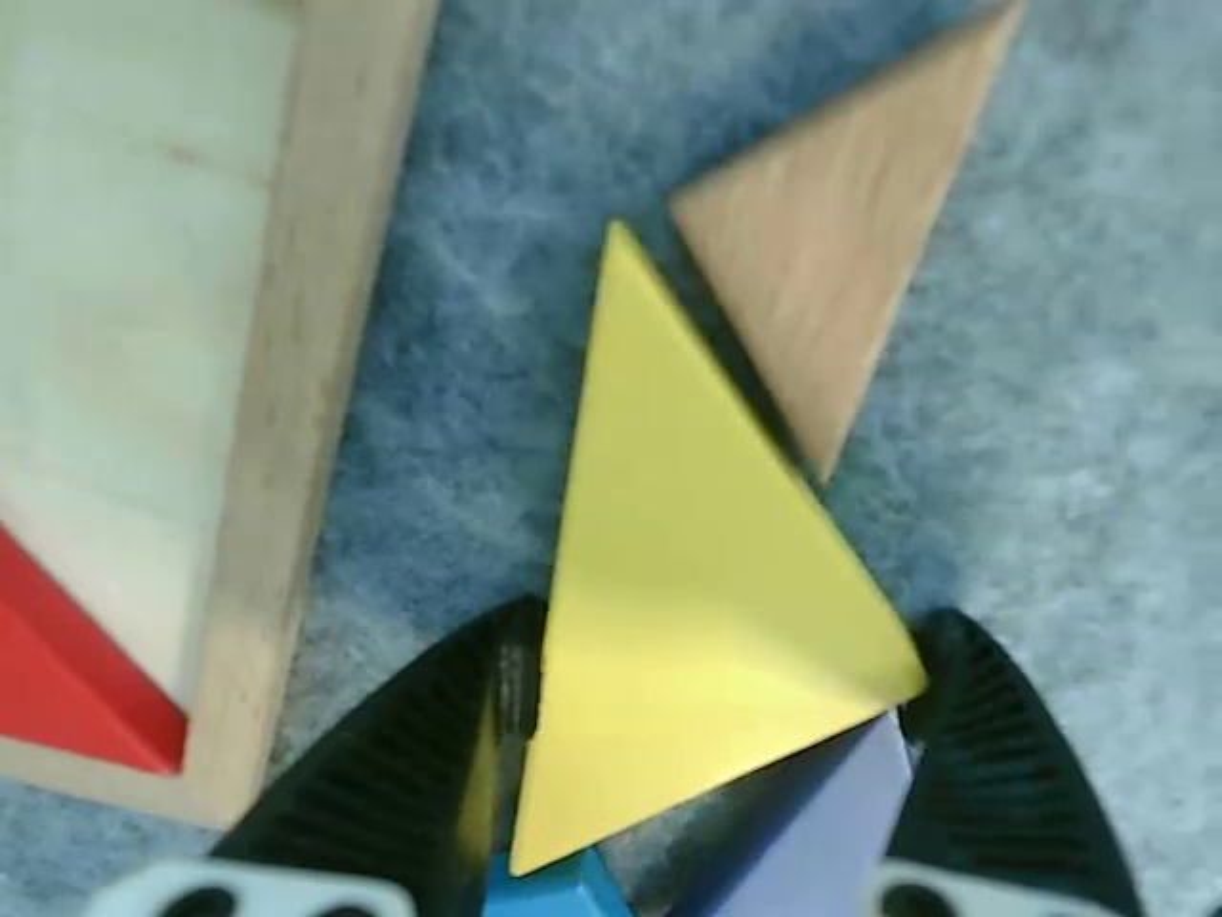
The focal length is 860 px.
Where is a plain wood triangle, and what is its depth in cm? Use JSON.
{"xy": [841, 230], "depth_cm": 8.0}
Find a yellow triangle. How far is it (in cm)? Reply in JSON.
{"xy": [697, 575], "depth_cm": 9.8}
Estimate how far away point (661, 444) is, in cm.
9.1
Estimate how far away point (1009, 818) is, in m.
0.08
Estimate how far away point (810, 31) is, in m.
0.08
